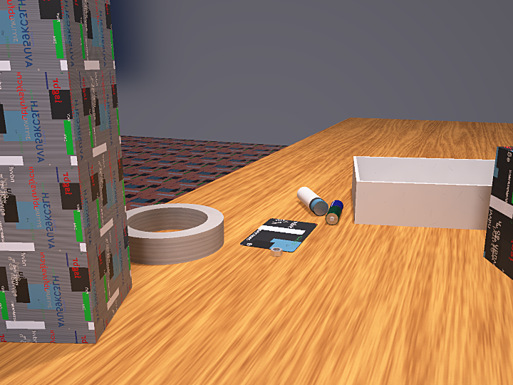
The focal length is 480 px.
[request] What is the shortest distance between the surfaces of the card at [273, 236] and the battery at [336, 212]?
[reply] ~0.4 in
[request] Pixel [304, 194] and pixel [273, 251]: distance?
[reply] ~6.3 in
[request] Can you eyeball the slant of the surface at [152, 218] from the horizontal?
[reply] ~90°
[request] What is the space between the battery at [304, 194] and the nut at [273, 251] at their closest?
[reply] ~4.5 in
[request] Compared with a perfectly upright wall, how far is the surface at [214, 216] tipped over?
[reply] ~90°
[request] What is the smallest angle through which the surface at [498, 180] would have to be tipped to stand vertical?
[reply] ~0°
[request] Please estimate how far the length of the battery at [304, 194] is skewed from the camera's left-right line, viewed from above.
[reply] ~79°
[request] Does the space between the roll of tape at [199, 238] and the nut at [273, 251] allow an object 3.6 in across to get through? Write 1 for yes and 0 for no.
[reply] 0
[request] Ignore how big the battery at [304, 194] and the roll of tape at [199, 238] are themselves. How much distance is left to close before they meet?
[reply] ~4.5 in
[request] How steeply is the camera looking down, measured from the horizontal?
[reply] ~15°
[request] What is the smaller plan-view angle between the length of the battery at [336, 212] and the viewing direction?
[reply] ~16°
